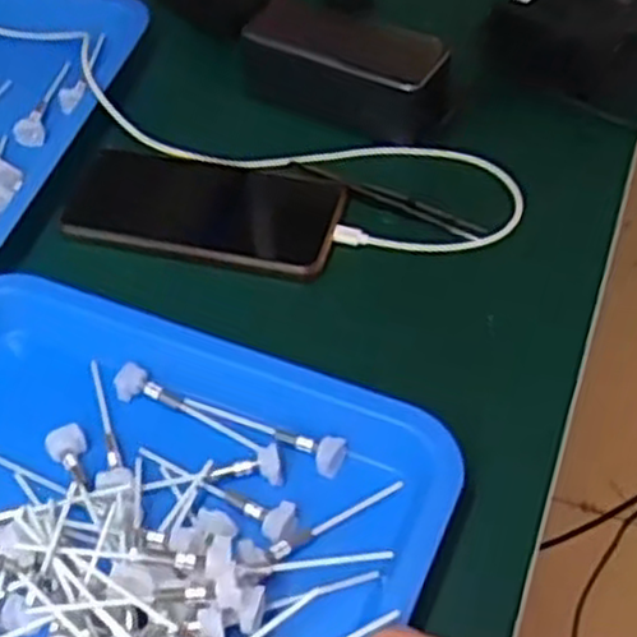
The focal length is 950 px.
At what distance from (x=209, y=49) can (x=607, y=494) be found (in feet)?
3.436

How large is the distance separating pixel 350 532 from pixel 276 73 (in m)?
0.333

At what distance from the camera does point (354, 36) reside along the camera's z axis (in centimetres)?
62.3

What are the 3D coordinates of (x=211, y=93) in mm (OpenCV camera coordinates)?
(-77, -161, 683)

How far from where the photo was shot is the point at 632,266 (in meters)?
1.700

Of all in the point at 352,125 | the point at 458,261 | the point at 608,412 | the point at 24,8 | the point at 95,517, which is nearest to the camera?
the point at 95,517

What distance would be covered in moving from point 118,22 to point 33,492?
37.9 cm

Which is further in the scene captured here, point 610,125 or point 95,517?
point 610,125

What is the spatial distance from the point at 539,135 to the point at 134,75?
31.1cm

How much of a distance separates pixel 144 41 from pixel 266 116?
13.3 centimetres

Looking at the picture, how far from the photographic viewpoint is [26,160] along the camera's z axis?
0.612 metres

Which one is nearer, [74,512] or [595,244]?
[74,512]

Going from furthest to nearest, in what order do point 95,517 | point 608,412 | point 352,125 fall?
point 608,412
point 352,125
point 95,517

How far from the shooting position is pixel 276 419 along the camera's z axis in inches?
18.48

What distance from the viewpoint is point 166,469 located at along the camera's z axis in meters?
0.456

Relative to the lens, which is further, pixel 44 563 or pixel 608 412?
pixel 608 412

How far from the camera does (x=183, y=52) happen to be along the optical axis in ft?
2.315

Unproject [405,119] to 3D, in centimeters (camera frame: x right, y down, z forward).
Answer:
(5.4, -12.5, 60.7)

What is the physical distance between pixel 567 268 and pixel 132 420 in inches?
10.67

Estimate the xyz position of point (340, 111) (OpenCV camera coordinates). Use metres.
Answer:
(0.014, -0.135, 0.626)

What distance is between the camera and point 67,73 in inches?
25.85

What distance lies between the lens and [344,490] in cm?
45.6

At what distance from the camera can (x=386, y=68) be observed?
626mm
